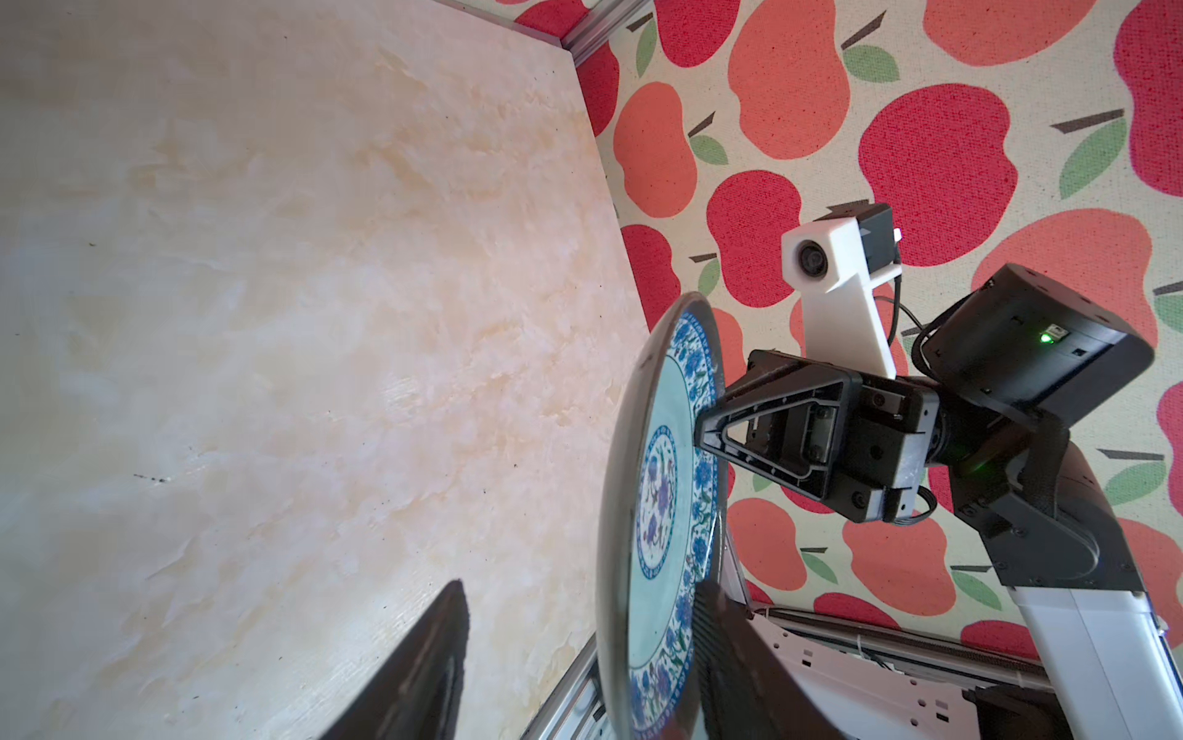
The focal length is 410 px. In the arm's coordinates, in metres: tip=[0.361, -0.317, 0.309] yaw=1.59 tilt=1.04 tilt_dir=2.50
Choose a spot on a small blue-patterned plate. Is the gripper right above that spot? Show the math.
Small blue-patterned plate: pixel (663, 481)
Spot straight below the gripper: (266, 529)
Gap right in the picture ≈ 0.082 m
Gap up in the picture ≈ 0.026 m
Picture right, in the arm's axes = (cos(yaw), sin(yaw)) = (cos(1.59), sin(1.59)) = (-0.019, 1.000)
Picture up, in the arm's axes = (-sin(yaw), cos(yaw)) = (-1.000, -0.019)
Move = gap right × picture right + gap up × picture up = 0.082 × (-0.019, 1.000) + 0.026 × (-1.000, -0.019) = (-0.028, 0.082) m
New position = tip + move = (0.361, -0.317) + (-0.028, 0.082) = (0.333, -0.235) m
Length of the move = √((-0.028)² + 0.082²) = 0.087 m
Lined up (within 0.02 m)? 0.087 ≥ 0.02, so no
